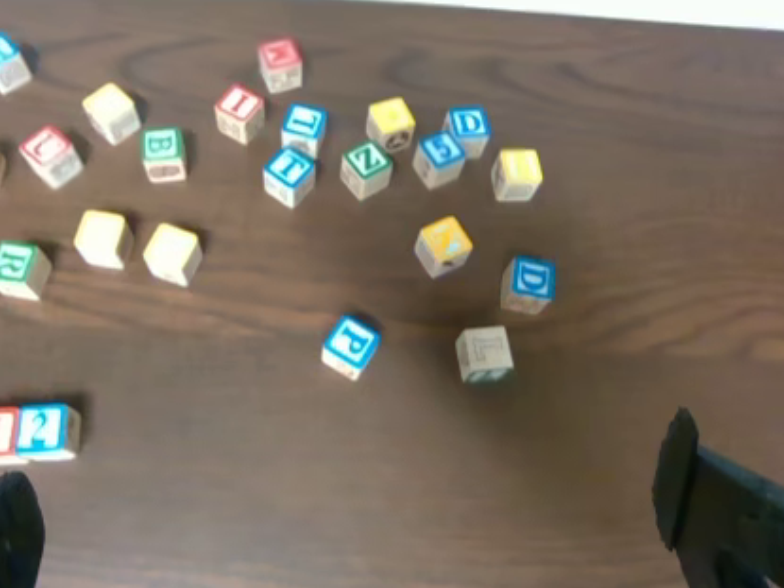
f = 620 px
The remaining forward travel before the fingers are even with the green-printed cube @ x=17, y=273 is 321 mm.
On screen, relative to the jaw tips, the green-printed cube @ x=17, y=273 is higher.
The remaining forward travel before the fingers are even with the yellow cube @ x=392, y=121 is 441 mm.
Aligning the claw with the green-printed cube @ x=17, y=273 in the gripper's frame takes 226 mm left and 96 mm down.
